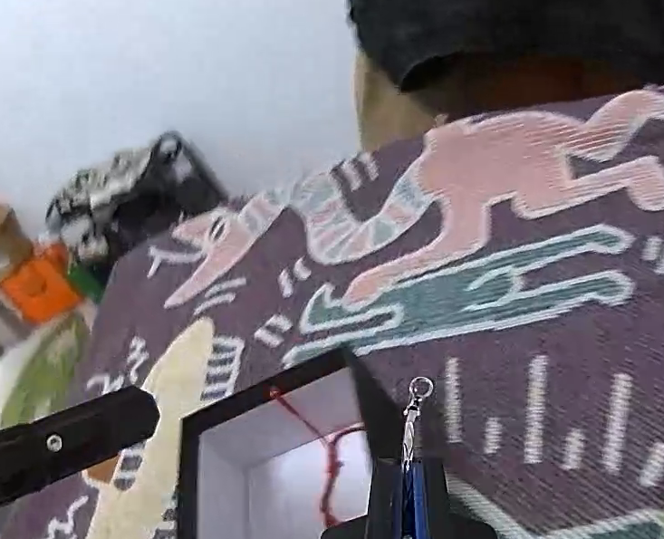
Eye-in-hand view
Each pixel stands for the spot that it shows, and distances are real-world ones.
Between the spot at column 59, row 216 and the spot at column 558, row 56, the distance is 187.3 cm.
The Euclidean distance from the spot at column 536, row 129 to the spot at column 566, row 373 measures 20.6 cm.
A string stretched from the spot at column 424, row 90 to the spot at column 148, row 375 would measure 39.6 cm.
